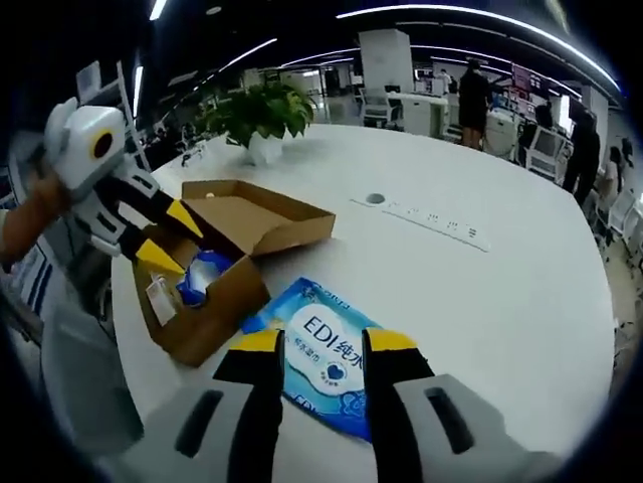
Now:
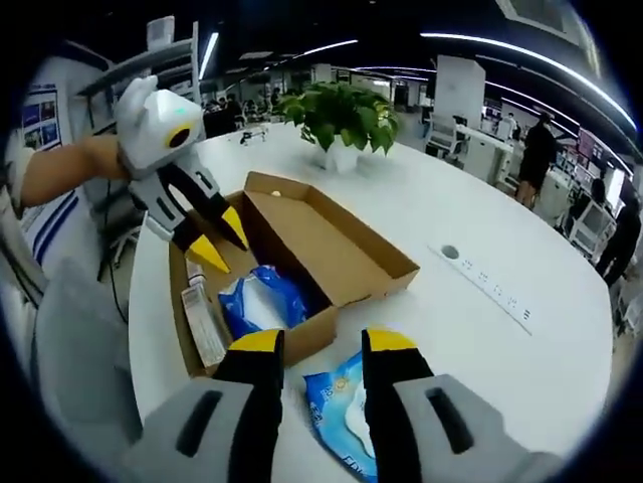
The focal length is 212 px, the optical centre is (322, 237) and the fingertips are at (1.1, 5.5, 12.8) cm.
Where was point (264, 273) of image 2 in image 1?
[204, 255]
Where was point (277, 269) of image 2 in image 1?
[215, 250]
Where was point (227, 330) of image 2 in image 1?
[182, 304]
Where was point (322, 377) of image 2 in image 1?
[253, 320]
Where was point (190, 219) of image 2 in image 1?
[133, 227]
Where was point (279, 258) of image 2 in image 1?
[216, 243]
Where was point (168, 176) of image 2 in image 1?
[105, 190]
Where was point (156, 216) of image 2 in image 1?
[98, 233]
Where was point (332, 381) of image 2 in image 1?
[265, 323]
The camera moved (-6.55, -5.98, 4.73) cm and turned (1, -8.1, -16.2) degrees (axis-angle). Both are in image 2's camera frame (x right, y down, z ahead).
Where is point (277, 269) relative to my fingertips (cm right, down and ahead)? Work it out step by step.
Same point in image 1: (215, 250)
Lens distortion: small
With the camera's turn undone = (215, 250) rotated by (-1, 8.1, 16.2) degrees = (250, 228)
Parallax in y = 228 - 269 = -41 px
Pixels from centre = 228 - 237 = -9 px
Depth = (focal length * move down - pixels from centre * move ahead) / parallax = (212 * (-5.98) - (-9) * 4.73) / (-41) = (-1267.76 - (-42.57)) / (-41) = -1225.19 / (-41) = 29.9 cm
Right of the camera = (x - centre x) * depth / focal length = (277 - 322) * 29.9 / 212 = -6.3 cm
Down from the camera = (y - centre y) * depth / focal length = (269 - 237) * 29.9 / 212 = 4.5 cm
From the fingertips = (right, down, depth) - fingertips = (-6.3, 4.5, 29.9) - (1.1, 5.5, 12.8) = (-7.4, -1.0, 17.1) cm
Between the fingers? no
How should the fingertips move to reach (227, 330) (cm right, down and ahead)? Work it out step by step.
Same point in image 1: (182, 304)
Lens distortion: too large to triangulate
Depth by eye: about 24.4 cm
Right of the camera: about -12.7 cm
Down from the camera: about 12.4 cm
From the fingertips = (right, down, depth) - fingertips = (-12.7, 12.4, 24.4) - (1.1, 5.5, 12.8) = (-13.8, 6.9, 11.6) cm
Between the fingers? no
